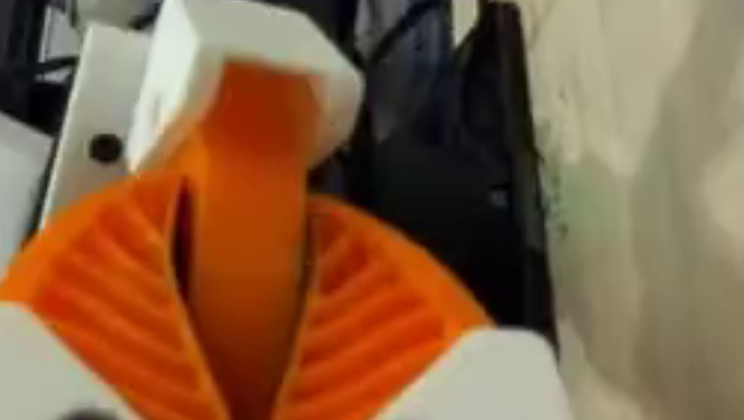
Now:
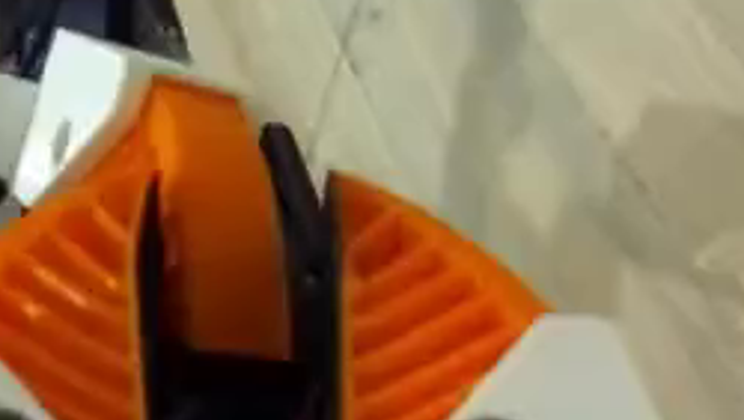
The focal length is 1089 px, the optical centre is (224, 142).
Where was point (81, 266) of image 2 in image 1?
on the gripper
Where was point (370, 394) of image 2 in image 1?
on the gripper
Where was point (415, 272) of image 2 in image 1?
on the gripper
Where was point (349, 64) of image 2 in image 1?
out of view
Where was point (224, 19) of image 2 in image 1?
out of view
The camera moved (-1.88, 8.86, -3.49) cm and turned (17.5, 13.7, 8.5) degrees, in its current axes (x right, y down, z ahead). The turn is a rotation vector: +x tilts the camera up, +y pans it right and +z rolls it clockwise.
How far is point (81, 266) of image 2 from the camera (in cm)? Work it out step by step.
Match in image 1: it moves with the camera, so can't triangulate
Estimated depth ~ 14.2 cm
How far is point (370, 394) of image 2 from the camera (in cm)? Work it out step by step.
Match in image 1: it moves with the camera, so can't triangulate
Estimated depth ~ 12.4 cm
